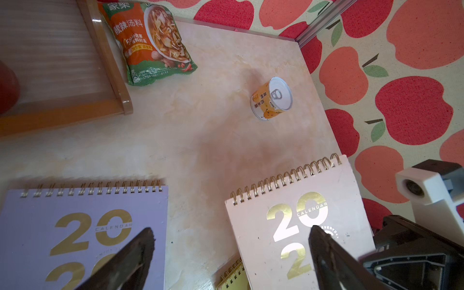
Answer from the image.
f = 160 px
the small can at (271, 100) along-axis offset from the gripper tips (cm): 27.5
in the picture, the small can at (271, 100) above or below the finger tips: above
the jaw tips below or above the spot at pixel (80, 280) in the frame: above
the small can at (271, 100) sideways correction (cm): right: 8.8
